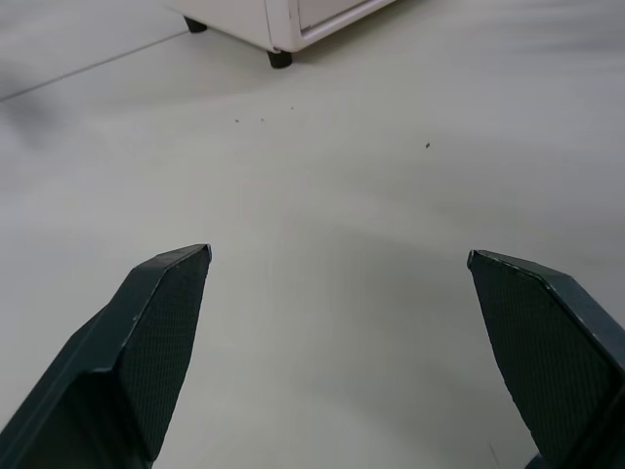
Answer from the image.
Range to the spot at (111, 332) (meters)?
0.061 m
Not the pixel distance, the real one: how far is the spot at (140, 386) from the spot at (141, 270) (meters)?
0.022 m
Which is the more faraway one, the spot at (140, 386) or the spot at (259, 32)?
the spot at (259, 32)
In this picture, how far from the camera is the spot at (133, 348) (meters)?
0.061 m
